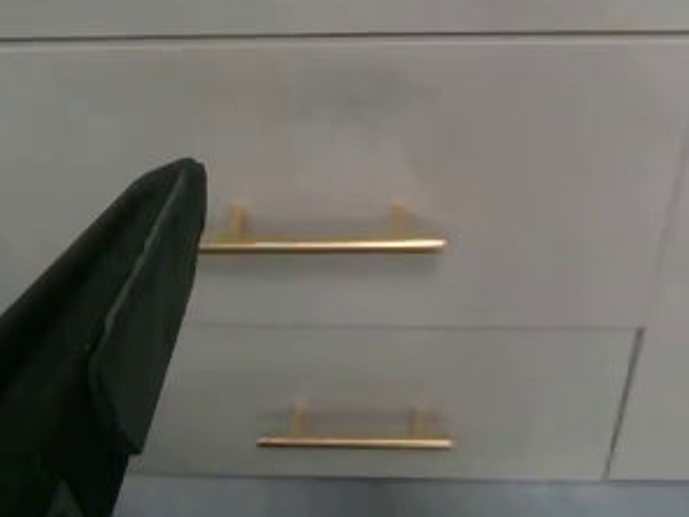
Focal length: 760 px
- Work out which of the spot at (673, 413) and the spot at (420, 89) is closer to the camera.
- The spot at (420, 89)
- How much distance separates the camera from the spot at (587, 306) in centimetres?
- 48.9cm
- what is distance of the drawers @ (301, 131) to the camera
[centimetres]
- 40.1cm
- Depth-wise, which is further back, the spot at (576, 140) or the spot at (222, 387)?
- The spot at (222, 387)
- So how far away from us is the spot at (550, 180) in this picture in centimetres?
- 40.7cm
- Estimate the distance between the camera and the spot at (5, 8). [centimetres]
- 36.2cm
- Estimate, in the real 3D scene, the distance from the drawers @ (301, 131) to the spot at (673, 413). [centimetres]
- 38.6cm
